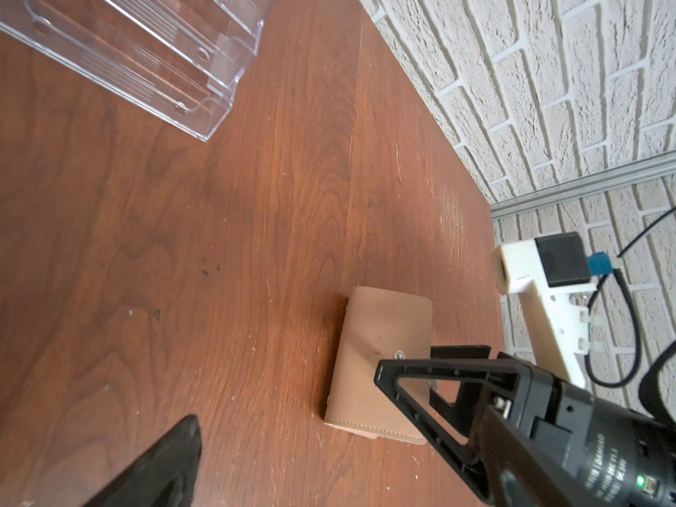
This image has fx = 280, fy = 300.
How far are the gripper fingertips from the tan card holder seen at [387, 321]? Give it in cm. Roughly is fine. Answer in JSON. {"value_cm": 15}
